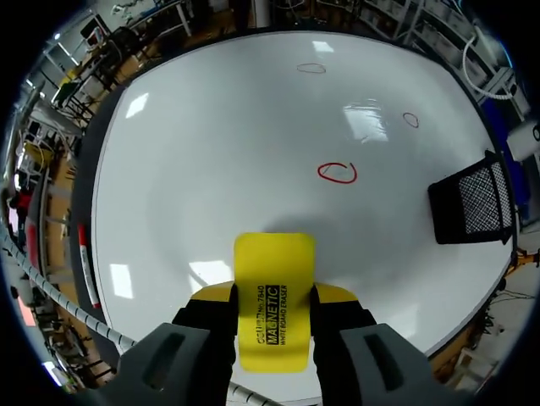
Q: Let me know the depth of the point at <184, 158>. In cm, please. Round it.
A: 18 cm
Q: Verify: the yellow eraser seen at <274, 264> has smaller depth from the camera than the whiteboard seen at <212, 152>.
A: Yes
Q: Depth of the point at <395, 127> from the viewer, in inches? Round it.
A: 7 in
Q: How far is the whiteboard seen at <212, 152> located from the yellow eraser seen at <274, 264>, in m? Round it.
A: 0.13 m
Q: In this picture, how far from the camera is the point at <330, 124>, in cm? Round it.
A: 17 cm
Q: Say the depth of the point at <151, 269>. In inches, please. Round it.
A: 6 in
